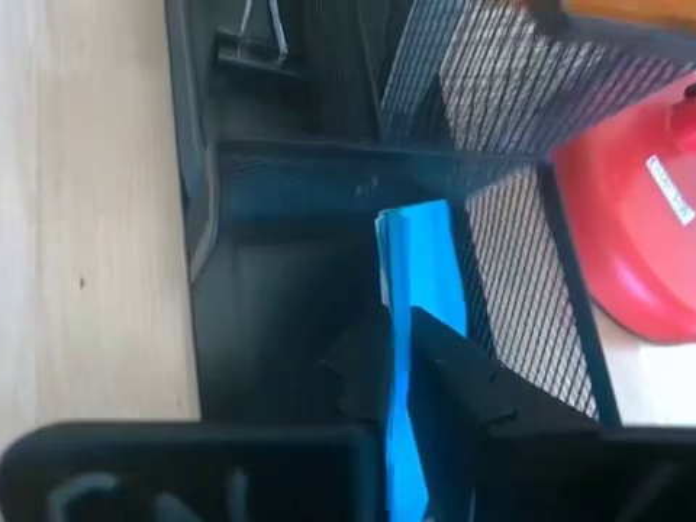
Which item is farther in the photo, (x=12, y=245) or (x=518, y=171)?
(x=518, y=171)

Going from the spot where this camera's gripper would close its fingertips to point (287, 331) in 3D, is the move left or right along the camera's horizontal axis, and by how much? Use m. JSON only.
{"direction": "left", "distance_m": 0.028}

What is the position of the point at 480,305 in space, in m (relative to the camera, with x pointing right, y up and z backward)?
(0.047, -0.016, -0.168)

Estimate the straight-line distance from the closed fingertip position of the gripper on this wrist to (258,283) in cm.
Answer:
5.0

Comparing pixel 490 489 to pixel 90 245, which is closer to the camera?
pixel 490 489

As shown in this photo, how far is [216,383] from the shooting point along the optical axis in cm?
12.7

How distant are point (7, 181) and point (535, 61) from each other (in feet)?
0.44

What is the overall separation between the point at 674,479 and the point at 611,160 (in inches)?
7.71

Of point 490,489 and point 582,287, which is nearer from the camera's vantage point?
point 490,489

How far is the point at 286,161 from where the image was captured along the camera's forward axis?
11.6cm

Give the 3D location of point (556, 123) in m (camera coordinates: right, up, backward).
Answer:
(0.056, 0.037, -0.126)

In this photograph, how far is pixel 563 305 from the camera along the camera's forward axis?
143 millimetres

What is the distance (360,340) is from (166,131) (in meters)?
0.10

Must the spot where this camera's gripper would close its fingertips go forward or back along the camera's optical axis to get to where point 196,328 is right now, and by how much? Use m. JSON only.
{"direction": "forward", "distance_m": 0.021}

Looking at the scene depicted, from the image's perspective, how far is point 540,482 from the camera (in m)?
0.05

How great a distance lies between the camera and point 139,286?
0.422 ft

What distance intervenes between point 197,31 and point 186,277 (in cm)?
8.0

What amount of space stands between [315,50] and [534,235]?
9.8cm

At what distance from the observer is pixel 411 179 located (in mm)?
143

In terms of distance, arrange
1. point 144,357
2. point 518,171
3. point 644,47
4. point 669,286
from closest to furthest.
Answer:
point 644,47
point 144,357
point 518,171
point 669,286

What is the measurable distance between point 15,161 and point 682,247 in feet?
0.81

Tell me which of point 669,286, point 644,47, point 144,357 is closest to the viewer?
point 644,47

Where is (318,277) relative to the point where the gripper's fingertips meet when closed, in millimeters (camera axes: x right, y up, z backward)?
(-20, 13, -41)

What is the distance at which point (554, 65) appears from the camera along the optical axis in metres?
0.11

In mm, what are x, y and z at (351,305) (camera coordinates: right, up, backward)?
(1, -14, -153)

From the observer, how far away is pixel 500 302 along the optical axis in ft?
0.54

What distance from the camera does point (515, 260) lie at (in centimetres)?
15.8
